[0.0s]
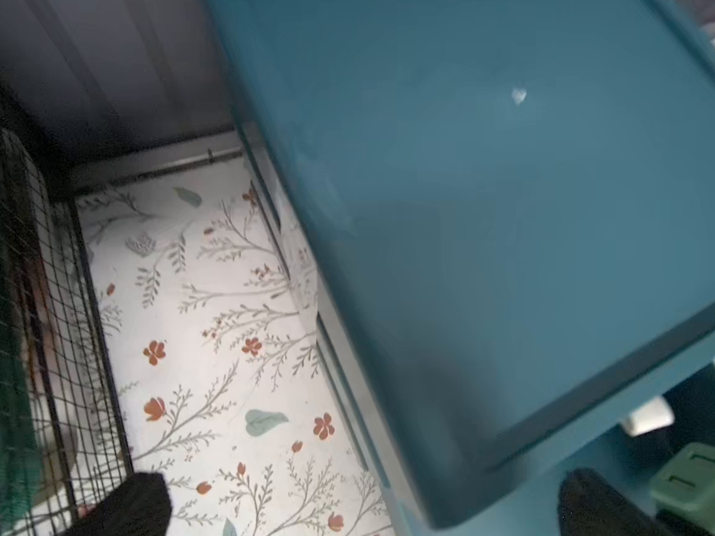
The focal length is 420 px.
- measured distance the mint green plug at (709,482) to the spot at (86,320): 39 cm
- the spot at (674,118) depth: 16 cm
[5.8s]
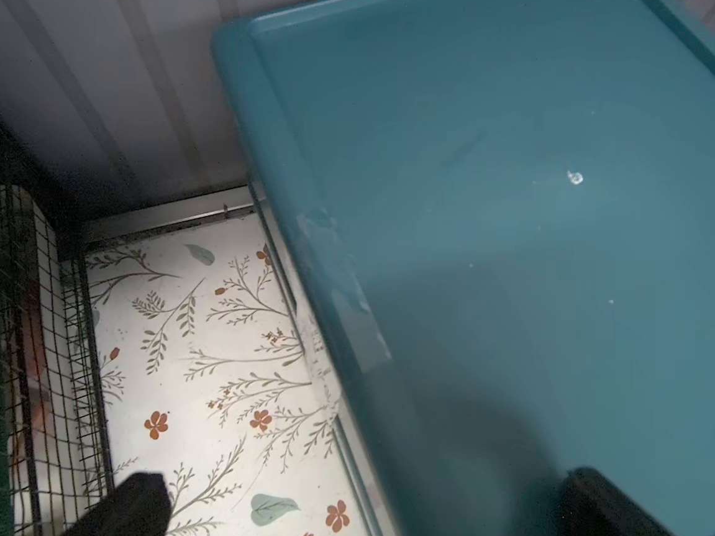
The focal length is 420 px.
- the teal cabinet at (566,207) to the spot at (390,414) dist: 8 cm
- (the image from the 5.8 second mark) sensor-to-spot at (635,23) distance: 16 cm
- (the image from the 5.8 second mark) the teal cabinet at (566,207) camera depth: 13 cm
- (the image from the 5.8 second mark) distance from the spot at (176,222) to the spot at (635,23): 35 cm
